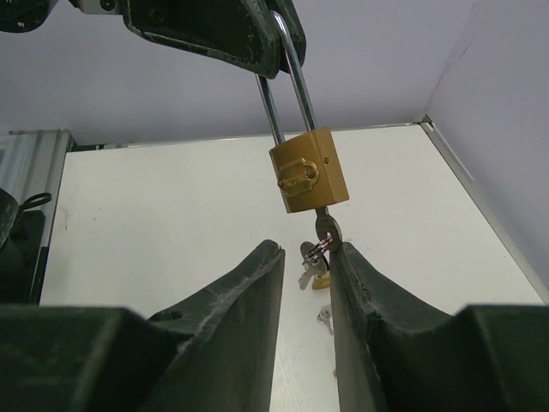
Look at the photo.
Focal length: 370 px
**Question:** For my lab report, what is the width of the small brass padlock located at (310, 178)? Use cm. Use a full sentence.
**Answer:** A grasp on the small brass padlock located at (310, 178) requires a jaw opening of about 2.3cm.

**Question:** For my depth test, please say which of the small key located at (320, 317) and the small brass padlock located at (310, 178) is the farther object. Use a full sentence.
**Answer:** Of the small key located at (320, 317) and the small brass padlock located at (310, 178), the one sitting further away is the small key.

